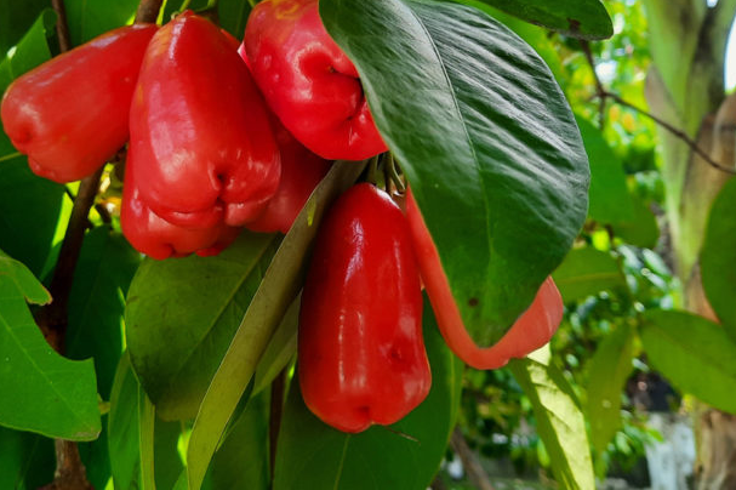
**Question:** Please tell me the depth of the ripe red fruit located at 363,318 as seen from the camera. Answer in centimetres. Number only.
**Answer:** 35.5

**Question:** Depth estimate for the cluster of red fruit located at 264,180, please. Answer in centimetres. Number only.
**Answer:** 34.8

**Question:** How far away from the viewer does the spot at pixel 211,144 sit? Answer in centimetres. Number only.
**Answer:** 33.9

**Question:** What's the 3D distance the cluster of red fruit located at 264,180 to the ripe red fruit located at 363,318? Answer in centimetres. Number only.
**Answer:** 5.2

**Question:** Estimate the camera's range to the spot at pixel 170,153. Answer in centimetres. Number only.
**Answer:** 34.3

